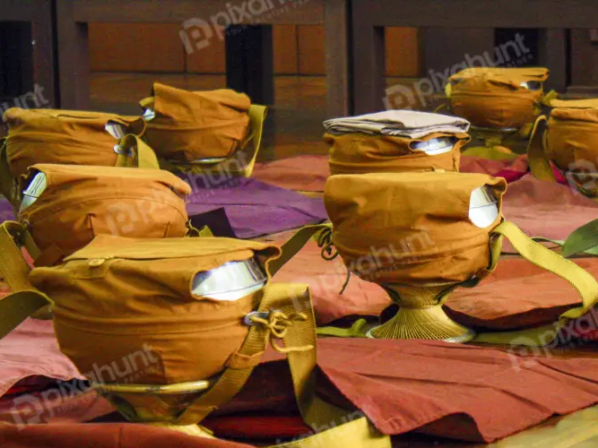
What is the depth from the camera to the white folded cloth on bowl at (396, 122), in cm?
366.2
